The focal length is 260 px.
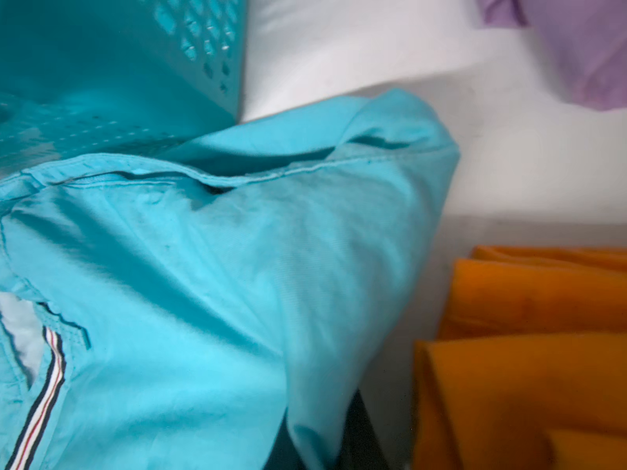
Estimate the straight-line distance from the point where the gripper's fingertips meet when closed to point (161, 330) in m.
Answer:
0.073

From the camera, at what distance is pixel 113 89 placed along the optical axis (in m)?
0.110

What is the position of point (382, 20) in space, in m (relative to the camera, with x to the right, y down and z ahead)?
(0.033, -0.096, 0.125)

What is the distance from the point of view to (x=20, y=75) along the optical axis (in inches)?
3.86

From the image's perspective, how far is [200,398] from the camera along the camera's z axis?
0.110 meters

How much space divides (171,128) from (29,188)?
0.360ft

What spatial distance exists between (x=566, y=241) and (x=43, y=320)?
254 millimetres

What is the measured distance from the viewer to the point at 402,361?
0.108m

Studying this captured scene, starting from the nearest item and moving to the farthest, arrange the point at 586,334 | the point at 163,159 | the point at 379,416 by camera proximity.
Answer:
1. the point at 586,334
2. the point at 379,416
3. the point at 163,159

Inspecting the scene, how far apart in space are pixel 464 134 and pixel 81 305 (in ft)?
0.653

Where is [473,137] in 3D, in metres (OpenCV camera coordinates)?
(0.063, -0.036, 0.102)

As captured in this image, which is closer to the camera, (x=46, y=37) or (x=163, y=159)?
(x=46, y=37)

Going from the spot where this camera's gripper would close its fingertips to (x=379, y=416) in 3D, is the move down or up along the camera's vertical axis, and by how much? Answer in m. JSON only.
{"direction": "down", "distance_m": 0.020}

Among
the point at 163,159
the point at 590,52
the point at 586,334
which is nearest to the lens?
the point at 586,334

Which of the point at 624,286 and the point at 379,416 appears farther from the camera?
the point at 379,416

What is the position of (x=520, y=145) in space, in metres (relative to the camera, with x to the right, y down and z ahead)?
(0.077, -0.031, 0.096)

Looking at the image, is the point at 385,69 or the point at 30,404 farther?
the point at 30,404

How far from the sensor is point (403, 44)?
0.119 meters

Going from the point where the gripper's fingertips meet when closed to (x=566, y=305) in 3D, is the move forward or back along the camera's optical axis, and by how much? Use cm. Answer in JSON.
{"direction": "back", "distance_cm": 2.4}

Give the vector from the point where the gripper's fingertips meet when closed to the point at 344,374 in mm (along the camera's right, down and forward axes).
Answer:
(6, -12, -18)

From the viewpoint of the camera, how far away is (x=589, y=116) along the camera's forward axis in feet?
0.290

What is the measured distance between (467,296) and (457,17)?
11.1 cm

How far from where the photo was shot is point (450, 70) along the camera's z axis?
0.109 meters

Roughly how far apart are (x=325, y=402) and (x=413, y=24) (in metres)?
0.147

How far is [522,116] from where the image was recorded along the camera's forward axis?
0.096 m

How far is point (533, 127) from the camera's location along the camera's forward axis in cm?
9.5
